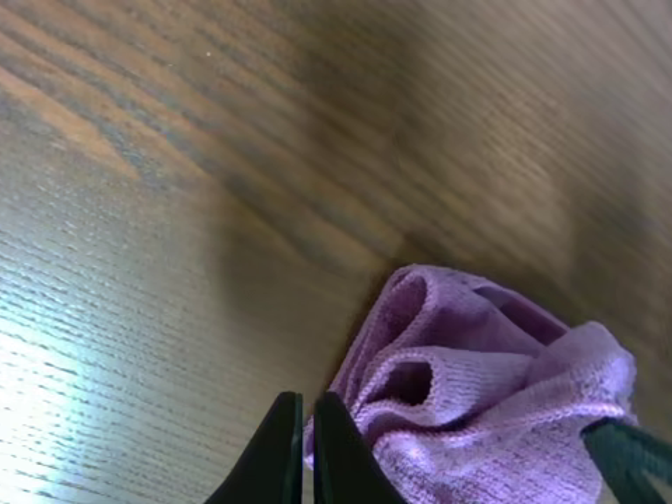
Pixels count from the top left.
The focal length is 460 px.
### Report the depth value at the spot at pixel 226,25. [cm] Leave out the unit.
18.4

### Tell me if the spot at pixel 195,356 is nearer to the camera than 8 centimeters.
no

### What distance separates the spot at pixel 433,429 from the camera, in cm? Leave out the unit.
17.2

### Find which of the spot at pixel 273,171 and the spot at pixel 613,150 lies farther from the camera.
spot at pixel 613,150

